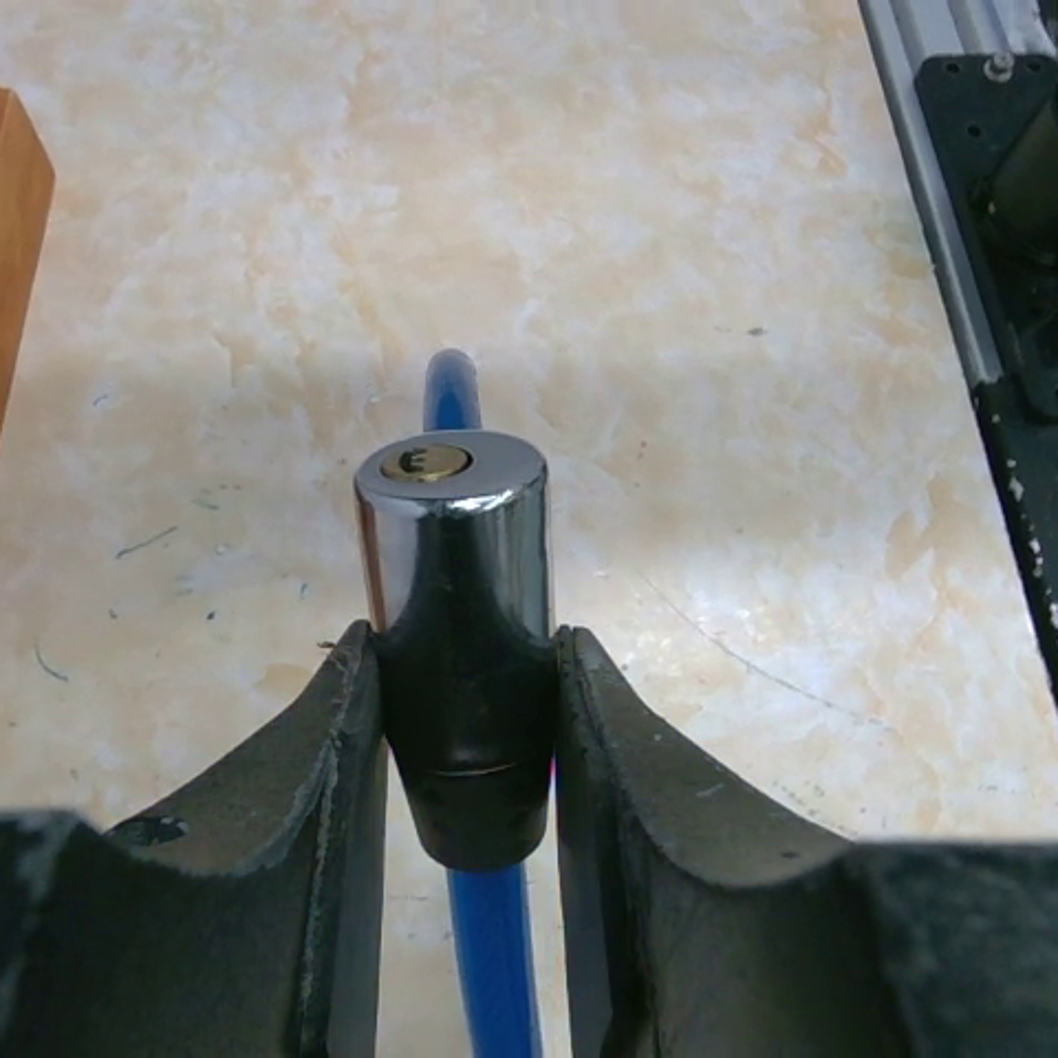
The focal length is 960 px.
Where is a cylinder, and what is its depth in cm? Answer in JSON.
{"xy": [450, 486], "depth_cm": 11.3}
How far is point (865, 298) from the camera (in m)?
0.41
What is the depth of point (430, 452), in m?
0.12
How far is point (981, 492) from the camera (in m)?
0.38
